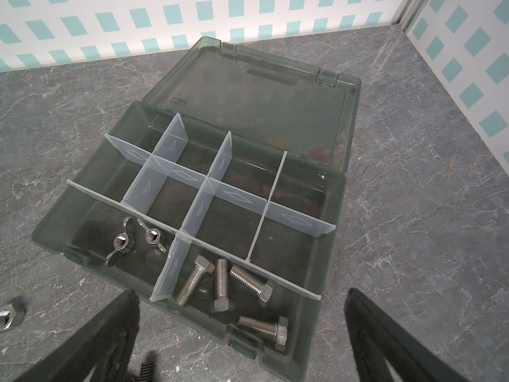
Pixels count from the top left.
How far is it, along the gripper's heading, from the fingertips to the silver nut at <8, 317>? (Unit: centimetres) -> 8.6 centimetres
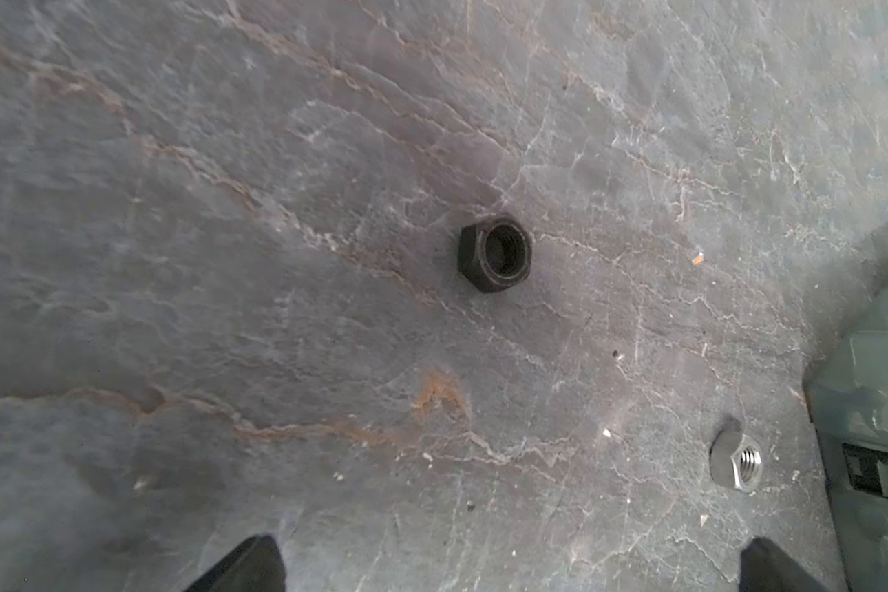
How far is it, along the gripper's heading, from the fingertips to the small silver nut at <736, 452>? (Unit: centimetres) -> 9.6 centimetres
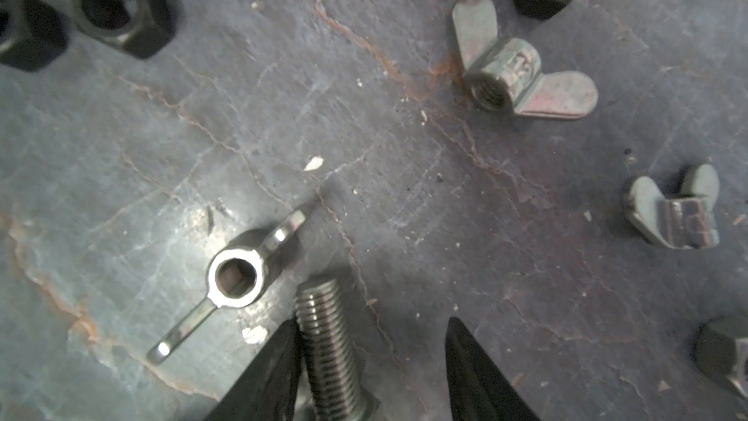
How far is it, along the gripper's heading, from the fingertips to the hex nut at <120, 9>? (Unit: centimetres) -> 4.1 centimetres
